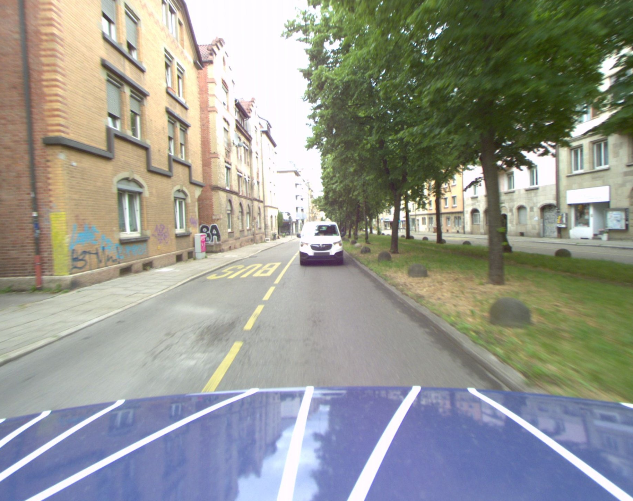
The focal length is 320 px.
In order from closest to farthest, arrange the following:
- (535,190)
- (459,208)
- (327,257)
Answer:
(327,257)
(535,190)
(459,208)

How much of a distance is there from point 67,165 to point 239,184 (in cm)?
2008

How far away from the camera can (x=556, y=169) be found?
947 inches

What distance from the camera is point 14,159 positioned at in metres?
7.90

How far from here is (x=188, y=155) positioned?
16.3 m

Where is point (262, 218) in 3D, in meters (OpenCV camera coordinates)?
(-6.42, -3.83, 36.80)

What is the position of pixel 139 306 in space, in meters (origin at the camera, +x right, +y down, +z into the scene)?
(-4.26, 1.31, 7.57)

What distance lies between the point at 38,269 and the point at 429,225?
5371 centimetres

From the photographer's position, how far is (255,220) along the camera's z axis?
33199mm

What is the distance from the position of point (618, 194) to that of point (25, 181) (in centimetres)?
2830

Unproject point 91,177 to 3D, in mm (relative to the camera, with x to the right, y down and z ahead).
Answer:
(-6719, -2158, 9132)

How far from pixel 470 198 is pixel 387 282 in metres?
34.4

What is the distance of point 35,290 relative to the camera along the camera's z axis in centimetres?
812

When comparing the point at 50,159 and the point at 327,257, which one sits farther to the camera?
the point at 327,257

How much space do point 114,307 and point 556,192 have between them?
29.1 meters

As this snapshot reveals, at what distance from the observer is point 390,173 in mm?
15196

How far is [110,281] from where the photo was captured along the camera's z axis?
989cm

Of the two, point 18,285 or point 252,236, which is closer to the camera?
point 18,285

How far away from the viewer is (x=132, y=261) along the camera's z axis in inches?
442

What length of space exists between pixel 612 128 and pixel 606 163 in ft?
71.9

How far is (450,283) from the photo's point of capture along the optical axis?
7.90m

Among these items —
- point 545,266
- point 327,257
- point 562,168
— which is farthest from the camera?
point 562,168

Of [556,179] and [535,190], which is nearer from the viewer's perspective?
[556,179]
